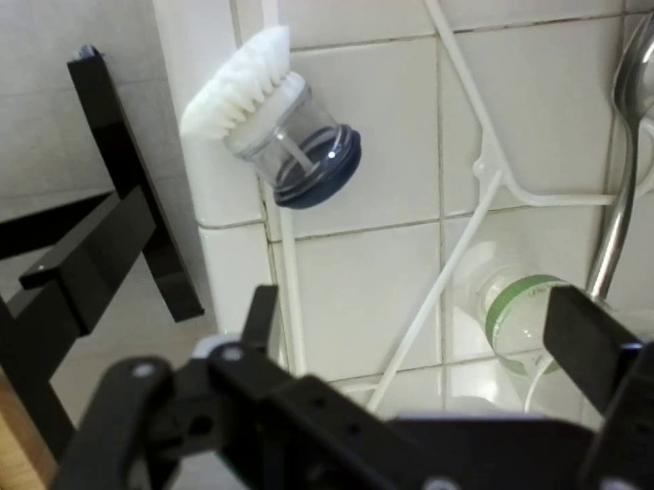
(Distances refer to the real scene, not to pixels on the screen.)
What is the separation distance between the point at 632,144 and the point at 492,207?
9.2 centimetres

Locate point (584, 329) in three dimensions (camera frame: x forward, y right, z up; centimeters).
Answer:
(13.9, 7.1, -2.3)

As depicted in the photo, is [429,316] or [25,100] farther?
[25,100]

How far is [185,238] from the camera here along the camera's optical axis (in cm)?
125.2

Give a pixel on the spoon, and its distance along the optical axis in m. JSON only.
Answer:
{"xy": [629, 150], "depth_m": 0.317}

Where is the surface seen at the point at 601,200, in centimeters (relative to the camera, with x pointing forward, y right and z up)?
(33.3, 18.2, 3.0)

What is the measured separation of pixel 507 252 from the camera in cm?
34.3

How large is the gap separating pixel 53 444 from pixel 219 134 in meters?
0.40

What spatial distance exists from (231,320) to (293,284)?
4.9cm

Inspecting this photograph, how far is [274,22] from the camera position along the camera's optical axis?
27.0 centimetres

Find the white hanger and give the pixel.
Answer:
[490,163]

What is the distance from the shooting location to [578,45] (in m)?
0.30

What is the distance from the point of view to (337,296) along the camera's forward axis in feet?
1.10

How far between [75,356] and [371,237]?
1279mm

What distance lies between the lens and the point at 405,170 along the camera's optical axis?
12.26 inches

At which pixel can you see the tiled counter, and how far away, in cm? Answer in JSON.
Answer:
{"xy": [361, 293], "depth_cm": 33.7}

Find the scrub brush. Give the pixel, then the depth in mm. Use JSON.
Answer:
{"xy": [293, 129], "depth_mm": 253}

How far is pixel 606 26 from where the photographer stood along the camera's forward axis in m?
0.30

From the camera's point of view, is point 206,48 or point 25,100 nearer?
point 206,48

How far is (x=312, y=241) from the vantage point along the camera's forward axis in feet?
1.04

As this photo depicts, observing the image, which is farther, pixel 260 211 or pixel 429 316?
pixel 429 316

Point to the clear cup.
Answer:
(520, 327)
